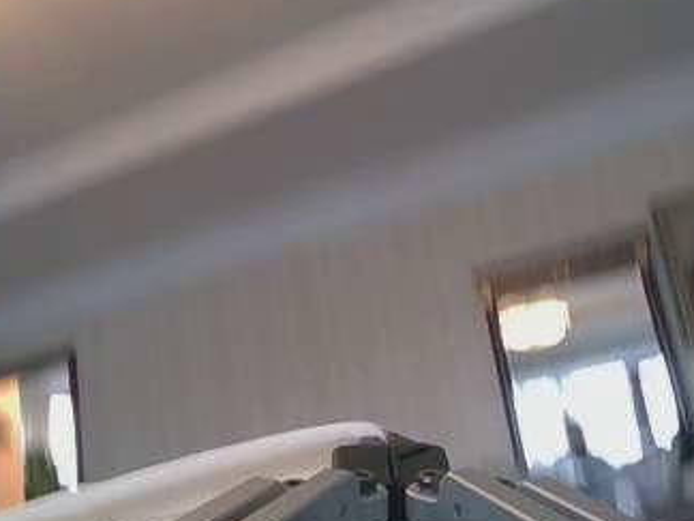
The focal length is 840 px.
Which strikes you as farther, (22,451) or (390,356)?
(22,451)

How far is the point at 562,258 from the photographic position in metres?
3.531

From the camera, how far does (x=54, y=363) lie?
4.779 metres

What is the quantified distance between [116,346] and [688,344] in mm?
2920

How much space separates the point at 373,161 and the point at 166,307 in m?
1.450

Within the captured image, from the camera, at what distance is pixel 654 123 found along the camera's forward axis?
3.501m

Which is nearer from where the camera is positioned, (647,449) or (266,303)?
(647,449)

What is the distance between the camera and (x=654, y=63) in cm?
335.2

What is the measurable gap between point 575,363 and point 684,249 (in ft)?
2.059

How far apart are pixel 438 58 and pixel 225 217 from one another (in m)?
1.594

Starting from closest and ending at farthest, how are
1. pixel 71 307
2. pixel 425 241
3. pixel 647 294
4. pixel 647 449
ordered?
pixel 647 449 < pixel 647 294 < pixel 425 241 < pixel 71 307

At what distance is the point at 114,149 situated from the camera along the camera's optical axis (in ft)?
11.195

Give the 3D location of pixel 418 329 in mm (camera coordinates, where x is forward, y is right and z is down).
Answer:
(3801, 322, 310)

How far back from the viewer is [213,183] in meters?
3.793

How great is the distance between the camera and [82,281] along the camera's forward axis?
477.3 centimetres

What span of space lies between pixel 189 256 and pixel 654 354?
2392 millimetres

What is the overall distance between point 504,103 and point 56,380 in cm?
297.4

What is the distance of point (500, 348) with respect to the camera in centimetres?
357.6

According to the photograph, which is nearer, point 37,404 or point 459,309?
point 459,309

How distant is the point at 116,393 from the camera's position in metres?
4.536

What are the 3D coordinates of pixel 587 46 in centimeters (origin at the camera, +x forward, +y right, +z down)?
(312.9, 89.6, -79.9)

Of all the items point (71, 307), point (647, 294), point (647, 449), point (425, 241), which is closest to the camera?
point (647, 449)

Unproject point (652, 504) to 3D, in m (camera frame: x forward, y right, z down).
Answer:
(2.795, 1.019, 0.817)
